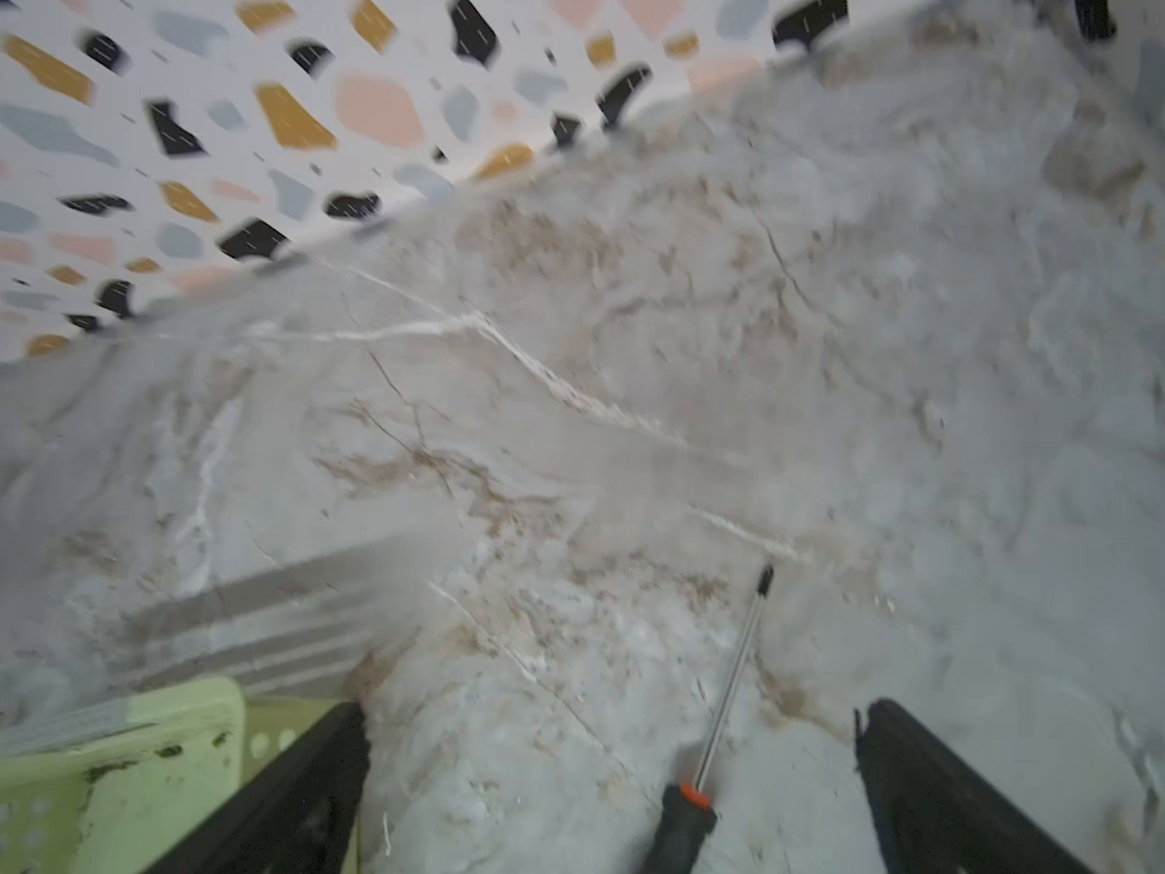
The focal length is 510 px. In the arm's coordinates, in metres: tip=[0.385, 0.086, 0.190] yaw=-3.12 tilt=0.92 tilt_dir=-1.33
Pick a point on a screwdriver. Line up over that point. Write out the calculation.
Screwdriver: at (719, 712)
Spot straight below the gripper: (706, 696)
Error right in the picture ≈ 0.006 m
Error up in the picture ≈ -0.006 m
Picture right, in the arm's axes = (cos(yaw), sin(yaw)) = (cos(-3.12), sin(-3.12)) = (-1.000, -0.022)
Picture up, in the arm's axes = (-sin(yaw), cos(yaw)) = (0.022, -1.000)
Move = error right × picture right + error up × picture up = 0.006 × (-1.000, -0.022) + (-0.006) × (0.022, -1.000) = (-0.006, 0.006) m
Goal = tip + move = (0.385, 0.086) + (-0.006, 0.006) = (0.379, 0.092) m
Length of the move = √((-0.006)² + 0.006²) = 0.008 m
Lined up already (within 0.02 m)? 0.008 < 0.02, so yes
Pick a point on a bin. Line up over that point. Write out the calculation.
Bin: at (55, 781)
Spot straight below the gripper: (706, 696)
Error right in the picture ≈ -0.378 m
Error up in the picture ≈ -0.043 m
Picture right, in the arm's axes = (cos(yaw), sin(yaw)) = (cos(-3.12), sin(-3.12)) = (-1.000, -0.022)
Picture up, in the arm's axes = (-sin(yaw), cos(yaw)) = (0.022, -1.000)
Move = error right × picture right + error up × picture up = -0.378 × (-1.000, -0.022) + (-0.043) × (0.022, -1.000) = (0.377, 0.051) m
Goal = tip + move = (0.385, 0.086) + (0.377, 0.051) = (0.762, 0.137) m
Length of the move = √(0.377² + 0.051²) = 0.380 m
Lined up already (within 0.02 m)? 0.380 ≥ 0.02, so no
